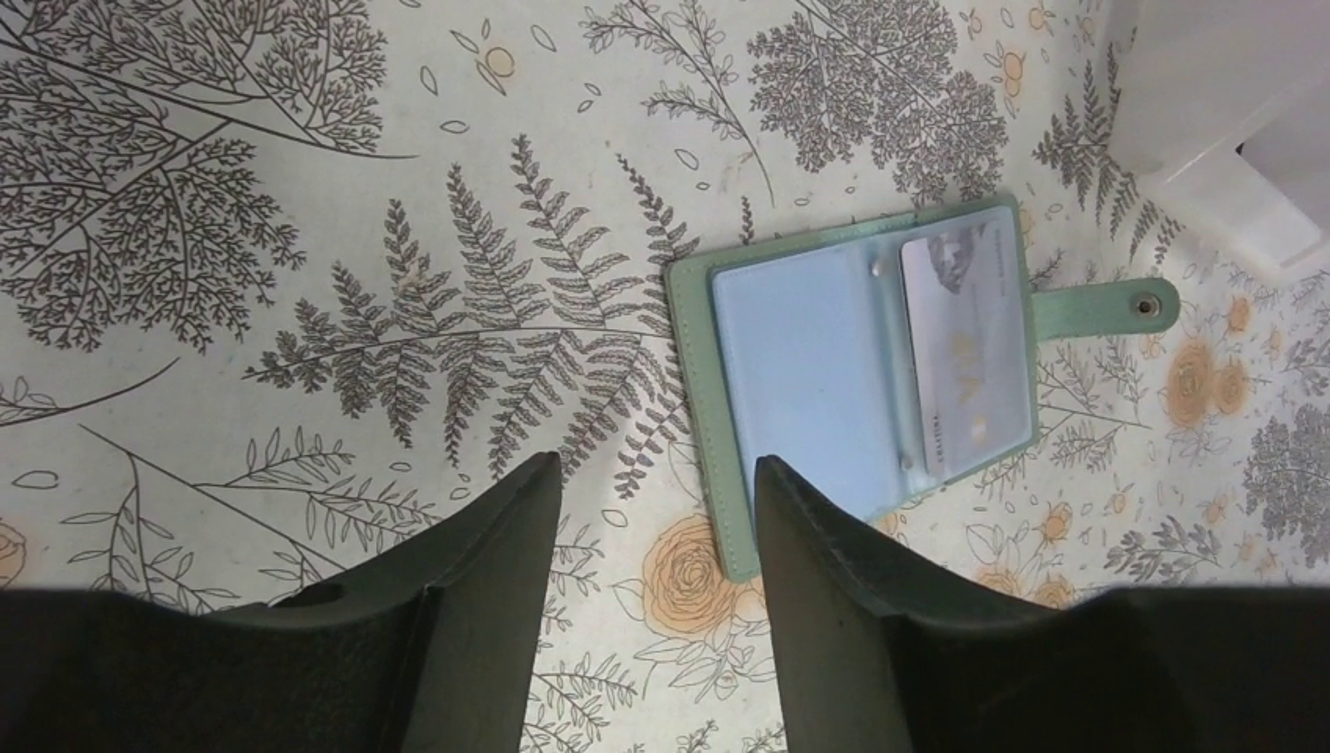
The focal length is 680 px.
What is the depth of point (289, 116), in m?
0.154
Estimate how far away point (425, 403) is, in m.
0.174
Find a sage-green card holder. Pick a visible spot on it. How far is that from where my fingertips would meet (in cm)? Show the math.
Where the fingertips would meet: pixel (658, 468), depth ≈ 14.9 cm
Sage-green card holder: pixel (861, 328), depth ≈ 22.7 cm
Forward = object depth - fingertip depth = 22.7 - 14.9 = 7.8 cm
Right of the fingertips ≈ 6.7 cm
Down from the fingertips ≈ -3.7 cm
Straight-line distance = √(forward² + right² + down²) = √(7.8² + 6.7² + (-3.7)²) = 10.9 cm
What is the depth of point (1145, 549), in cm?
33.2
